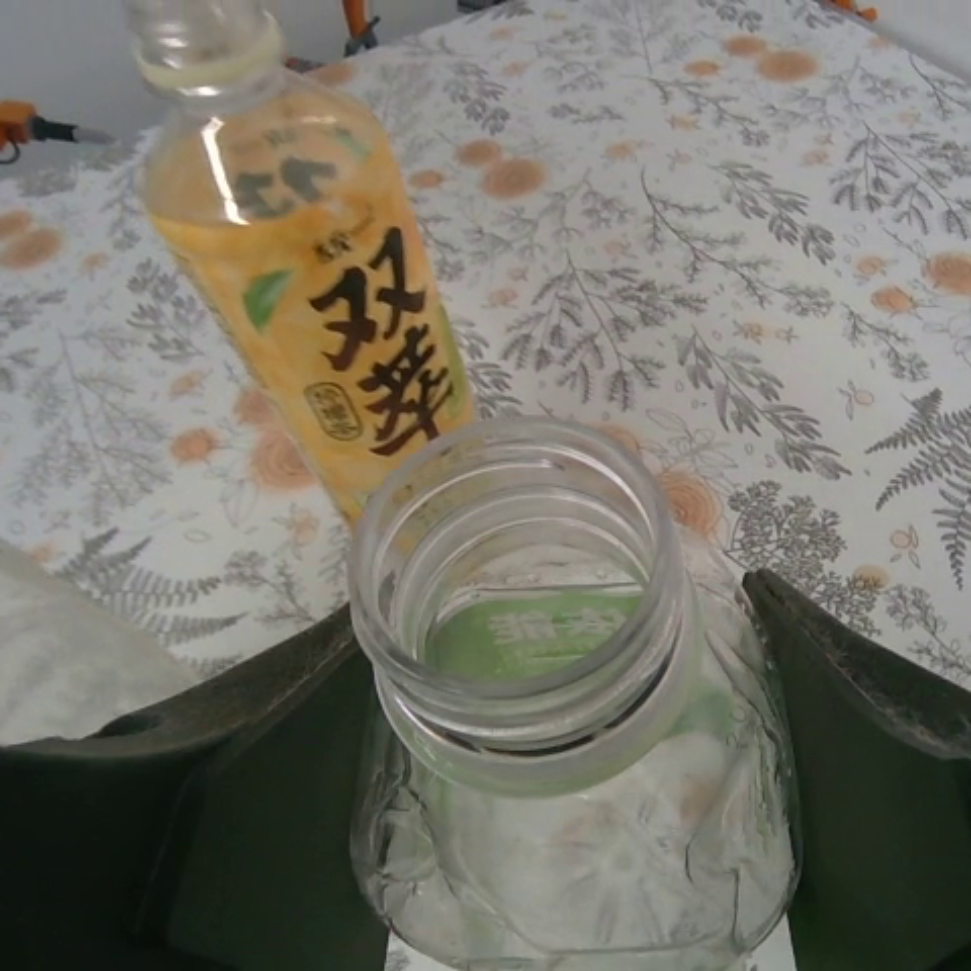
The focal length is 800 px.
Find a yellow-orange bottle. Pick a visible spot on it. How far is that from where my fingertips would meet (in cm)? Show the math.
Where the fingertips would meet: at (589, 585), depth ≈ 14.9 cm
Yellow-orange bottle: at (274, 191), depth ≈ 18.0 cm
Forward = object depth - fingertip depth = 18.0 - 14.9 = 3.1 cm
Right of the fingertips ≈ -7.2 cm
Down from the fingertips ≈ -8.5 cm
Straight-line distance = sqrt(forward^2 + right^2 + down^2) = sqrt(3.1^2 + (-7.2)^2 + (-8.5)^2) = 11.6 cm
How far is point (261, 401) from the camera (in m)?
0.39
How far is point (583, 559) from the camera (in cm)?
12.6
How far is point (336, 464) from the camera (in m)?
0.25
